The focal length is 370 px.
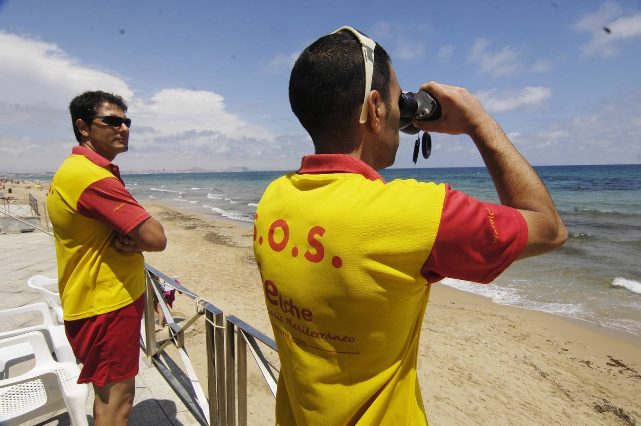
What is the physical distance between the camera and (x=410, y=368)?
1027 millimetres

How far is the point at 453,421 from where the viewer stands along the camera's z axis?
15.5 ft

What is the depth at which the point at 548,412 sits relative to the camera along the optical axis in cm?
509

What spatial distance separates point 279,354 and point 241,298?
757cm

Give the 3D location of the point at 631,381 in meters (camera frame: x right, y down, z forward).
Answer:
(5.11, 2.76, 6.03)

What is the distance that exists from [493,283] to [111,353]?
10638 mm

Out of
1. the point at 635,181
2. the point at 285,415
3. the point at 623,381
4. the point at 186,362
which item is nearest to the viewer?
the point at 285,415

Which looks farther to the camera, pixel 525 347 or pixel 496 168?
pixel 525 347

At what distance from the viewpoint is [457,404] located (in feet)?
16.7

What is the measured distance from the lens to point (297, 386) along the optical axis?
3.43 ft

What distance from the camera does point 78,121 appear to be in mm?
2266

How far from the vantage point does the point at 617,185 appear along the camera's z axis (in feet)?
152

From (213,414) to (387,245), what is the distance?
102 inches

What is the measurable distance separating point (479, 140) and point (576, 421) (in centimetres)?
575

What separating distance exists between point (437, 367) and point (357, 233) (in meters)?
6.04

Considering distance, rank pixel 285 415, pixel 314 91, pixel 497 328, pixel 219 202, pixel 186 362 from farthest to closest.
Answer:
pixel 219 202 → pixel 497 328 → pixel 186 362 → pixel 285 415 → pixel 314 91

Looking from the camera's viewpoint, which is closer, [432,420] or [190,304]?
[432,420]

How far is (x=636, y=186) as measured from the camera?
4488cm

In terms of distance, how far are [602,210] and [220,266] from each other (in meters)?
26.8

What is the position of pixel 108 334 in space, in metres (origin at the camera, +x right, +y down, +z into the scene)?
(-1.16, 0.67, 2.01)

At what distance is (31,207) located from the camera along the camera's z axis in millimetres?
13602

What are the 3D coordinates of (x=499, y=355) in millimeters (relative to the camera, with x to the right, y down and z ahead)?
(3241, 2576, 6652)

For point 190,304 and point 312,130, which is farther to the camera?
point 190,304
